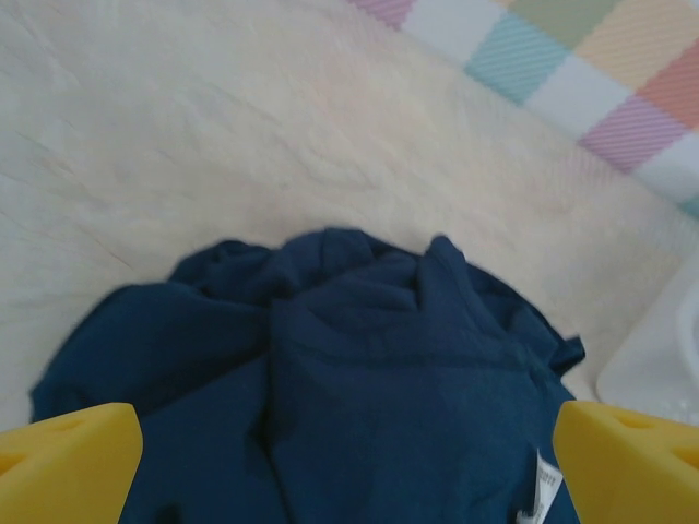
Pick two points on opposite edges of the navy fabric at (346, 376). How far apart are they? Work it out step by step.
Actual size ≈ 27.9 cm
Opposite edges: (44, 376), (559, 376)
Size in the image = 559 - 44 = 515 px
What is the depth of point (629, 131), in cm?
51.0
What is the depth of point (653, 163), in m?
0.533
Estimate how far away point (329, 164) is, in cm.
35.5
